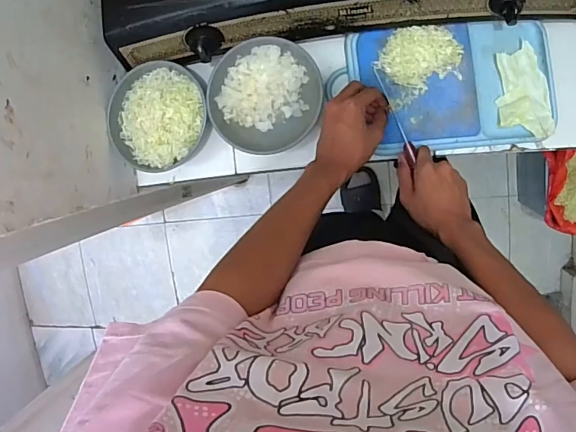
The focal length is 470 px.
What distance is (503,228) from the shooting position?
148.3 centimetres

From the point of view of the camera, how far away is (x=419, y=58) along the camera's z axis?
2.026 feet

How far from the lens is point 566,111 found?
63.3 cm

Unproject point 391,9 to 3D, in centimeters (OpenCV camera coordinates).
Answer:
(13.4, -28.2, 58.3)

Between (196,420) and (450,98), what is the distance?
1.820ft

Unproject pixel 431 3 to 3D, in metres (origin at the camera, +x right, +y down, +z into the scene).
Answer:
(0.188, -0.292, 0.572)

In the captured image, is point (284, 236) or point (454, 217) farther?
point (454, 217)

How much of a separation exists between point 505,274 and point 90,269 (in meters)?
1.661

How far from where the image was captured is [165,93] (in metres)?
0.660

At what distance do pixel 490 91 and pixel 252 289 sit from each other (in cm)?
46.5

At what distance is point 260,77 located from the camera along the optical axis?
65.3 cm

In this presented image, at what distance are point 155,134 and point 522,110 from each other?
1.794 feet

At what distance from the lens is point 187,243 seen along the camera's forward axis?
168.5 cm

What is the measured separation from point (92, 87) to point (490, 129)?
591mm

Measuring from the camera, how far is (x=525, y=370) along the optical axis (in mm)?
310

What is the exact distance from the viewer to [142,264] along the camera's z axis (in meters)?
1.700

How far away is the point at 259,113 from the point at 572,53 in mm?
507

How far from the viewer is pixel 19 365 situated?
5.747 feet

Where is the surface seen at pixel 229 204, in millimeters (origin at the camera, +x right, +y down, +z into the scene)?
(-201, -39, 1611)
